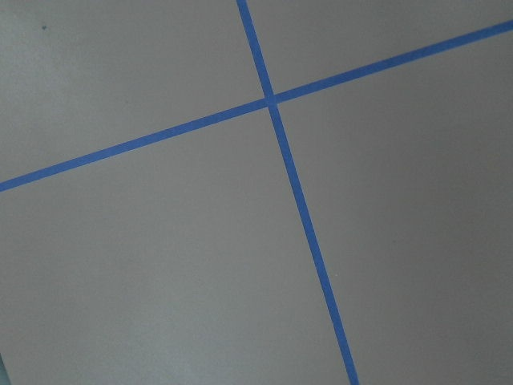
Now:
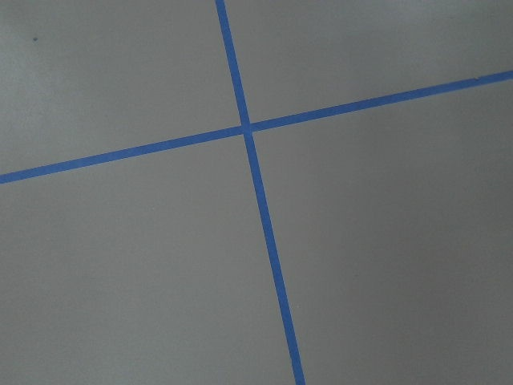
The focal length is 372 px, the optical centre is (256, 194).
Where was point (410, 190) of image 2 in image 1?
[448, 150]
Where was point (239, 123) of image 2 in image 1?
[262, 96]
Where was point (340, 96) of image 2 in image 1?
[368, 55]
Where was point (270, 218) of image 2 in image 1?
[302, 191]
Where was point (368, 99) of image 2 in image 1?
[399, 55]
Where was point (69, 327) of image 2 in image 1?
[122, 307]
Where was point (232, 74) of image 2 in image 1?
[251, 42]
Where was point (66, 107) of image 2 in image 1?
[87, 97]
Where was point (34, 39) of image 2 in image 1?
[44, 28]
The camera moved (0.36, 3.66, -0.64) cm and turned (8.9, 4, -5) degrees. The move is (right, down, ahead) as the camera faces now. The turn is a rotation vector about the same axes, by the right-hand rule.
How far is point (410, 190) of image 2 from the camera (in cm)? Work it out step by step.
In image 1: (448, 150)
Lens distortion: small
With the camera's turn undone = (448, 150) rotated by (-8.9, -4, 5) degrees = (416, 224)
Parallax in y = 224 - 190 = 34 px
Pixels from centre = 224 - 194 = 30 px
Depth = (focal length * move down - pixels from centre * move ahead) / parallax = (372 * 3.66 - 30 * (-0.64)) / 34 = (1361.52 - (-19.2)) / 34 = 1380.72 / 34 = 40.6 cm
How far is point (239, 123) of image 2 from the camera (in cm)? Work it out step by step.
In image 1: (262, 96)
Lens distortion: small
With the camera's turn undone = (262, 96) rotated by (-8.9, -4, 5) degrees = (242, 155)
Parallax in y = 155 - 123 = 32 px
Pixels from centre = 155 - 194 = -39 px
Depth = (focal length * move down - pixels from centre * move ahead) / parallax = (372 * 3.66 - (-39) * (-0.64)) / 32 = (1361.52 - 24.96) / 32 = 1336.56 / 32 = 41.8 cm
